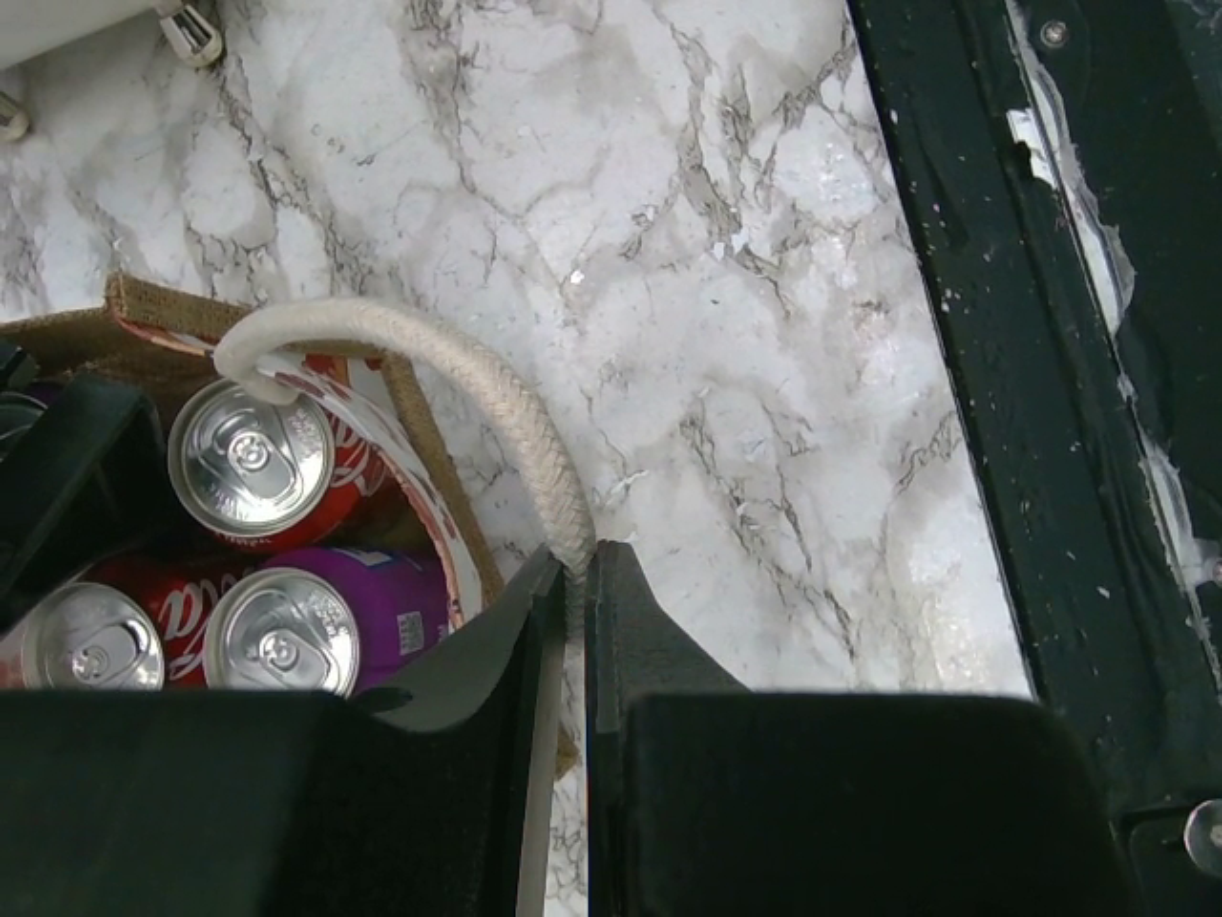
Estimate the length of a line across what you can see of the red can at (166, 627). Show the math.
True size ≈ 3.7 cm
Edges: (166, 671), (168, 562)
Size in the image = √((168 − 166)² + (671 − 562)²) = 109 px
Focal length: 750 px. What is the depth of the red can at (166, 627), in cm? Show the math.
Distance = focal length × true size ÷ size in the image = 750 × 3.7 ÷ 109 = 25.5 cm
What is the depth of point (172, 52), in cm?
41.2
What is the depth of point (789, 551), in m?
0.325
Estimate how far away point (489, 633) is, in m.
0.096
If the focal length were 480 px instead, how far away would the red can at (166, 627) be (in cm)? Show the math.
Distance = focal length × true size ÷ size in the image = 480 × 3.7 ÷ 109 = 16.3 cm
